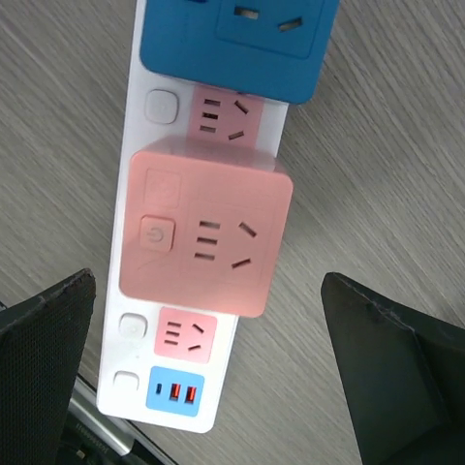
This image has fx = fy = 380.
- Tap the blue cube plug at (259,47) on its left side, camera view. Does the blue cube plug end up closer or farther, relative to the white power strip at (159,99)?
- farther
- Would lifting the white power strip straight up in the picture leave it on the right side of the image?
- no
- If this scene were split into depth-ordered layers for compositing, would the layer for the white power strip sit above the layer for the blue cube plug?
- no
